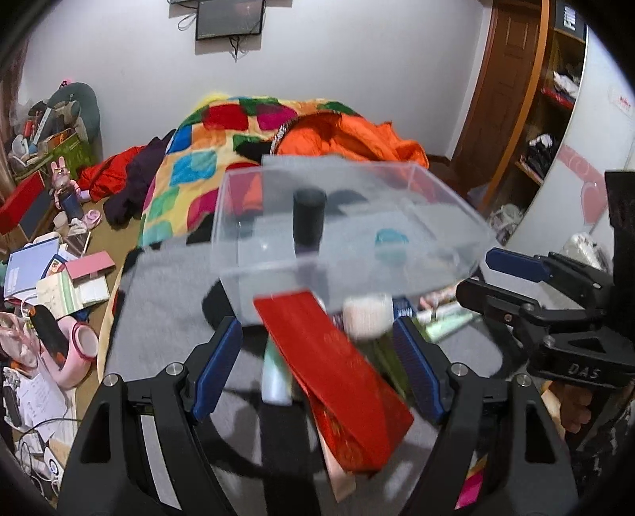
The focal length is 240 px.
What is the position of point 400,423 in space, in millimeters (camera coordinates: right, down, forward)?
(45, 91, 105)

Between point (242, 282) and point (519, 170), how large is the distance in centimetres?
169.7

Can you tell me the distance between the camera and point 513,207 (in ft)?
4.123

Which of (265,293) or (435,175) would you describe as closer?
(265,293)

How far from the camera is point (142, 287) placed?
0.210 m

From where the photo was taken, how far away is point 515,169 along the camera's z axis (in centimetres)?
106.3

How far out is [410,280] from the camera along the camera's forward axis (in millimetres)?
215

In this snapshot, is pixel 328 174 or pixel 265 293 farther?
pixel 328 174

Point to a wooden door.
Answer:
[504,79]

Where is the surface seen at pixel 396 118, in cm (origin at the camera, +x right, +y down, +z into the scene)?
(67.2, -118.3, 178.4)

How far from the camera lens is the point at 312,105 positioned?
0.852 meters

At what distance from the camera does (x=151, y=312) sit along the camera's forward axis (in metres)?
0.192

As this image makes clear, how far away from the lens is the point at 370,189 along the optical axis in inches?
12.59

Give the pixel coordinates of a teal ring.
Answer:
(391, 238)

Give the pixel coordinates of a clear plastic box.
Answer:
(278,286)

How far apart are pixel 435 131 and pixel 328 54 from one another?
130.6 cm

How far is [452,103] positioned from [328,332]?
2.533 metres

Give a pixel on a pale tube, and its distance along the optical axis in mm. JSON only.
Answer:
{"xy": [274, 377], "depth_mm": 152}

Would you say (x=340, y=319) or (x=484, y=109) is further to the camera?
(x=484, y=109)

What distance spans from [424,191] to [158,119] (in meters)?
1.733

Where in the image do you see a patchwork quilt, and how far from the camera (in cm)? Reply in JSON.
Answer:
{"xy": [206, 159], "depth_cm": 56.9}

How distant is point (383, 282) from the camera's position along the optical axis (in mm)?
206

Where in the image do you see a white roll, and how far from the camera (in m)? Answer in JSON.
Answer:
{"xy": [367, 314], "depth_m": 0.167}
